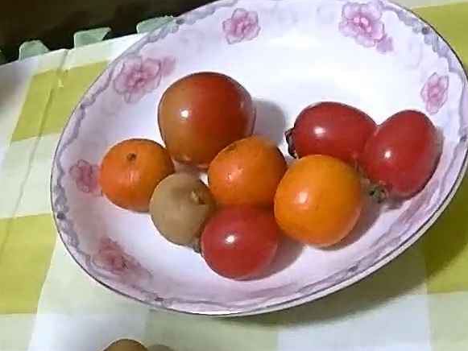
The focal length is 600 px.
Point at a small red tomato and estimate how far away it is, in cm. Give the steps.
Location: (238, 239)
Opposite edges: (200, 242), (279, 242)
Apparent size = 279 - 200 = 79 px
True size ≈ 3.0 cm
Depth = focal length * true size / apparent size = 600 * 3.0 / 79 = 22.8 cm
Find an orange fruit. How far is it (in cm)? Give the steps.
Location: (319, 192)
Opposite edges: (302, 241), (335, 158)
Apparent size = sqrt((335 - 302)^2 + (241 - 158)^2) = 89 px
True size ≈ 3.2 cm
Depth = focal length * true size / apparent size = 600 * 3.2 / 89 = 21.6 cm
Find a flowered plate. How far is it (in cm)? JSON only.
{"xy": [296, 47], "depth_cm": 28.8}
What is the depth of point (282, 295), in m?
0.20
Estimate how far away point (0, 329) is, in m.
0.26
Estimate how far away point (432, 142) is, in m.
0.21
